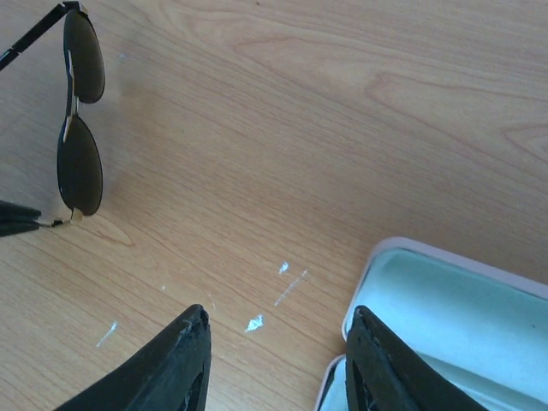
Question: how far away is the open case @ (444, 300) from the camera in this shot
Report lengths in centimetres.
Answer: 16.9 cm

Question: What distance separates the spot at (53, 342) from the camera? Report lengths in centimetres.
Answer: 22.0 cm

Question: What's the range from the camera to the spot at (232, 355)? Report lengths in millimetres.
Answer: 203 mm

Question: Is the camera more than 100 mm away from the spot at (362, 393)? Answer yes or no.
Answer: no

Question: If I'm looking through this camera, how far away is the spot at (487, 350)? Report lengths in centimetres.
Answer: 17.2 cm

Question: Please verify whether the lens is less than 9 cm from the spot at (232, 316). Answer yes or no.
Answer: no

